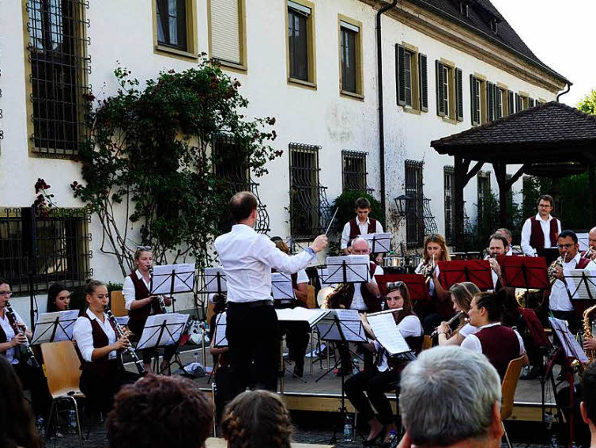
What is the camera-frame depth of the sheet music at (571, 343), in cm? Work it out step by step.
Edge pixels: (556, 318), (580, 363)
Real size across the view ≈ 37.8 cm
Size in pixels = sqrt((580 - 556)^2 + (363 - 318)^2) = 51 px
Focal length ≈ 970 px
Depth = focal length * real size / size in pixels = 970 * 37.8 / 51 = 718.9 cm
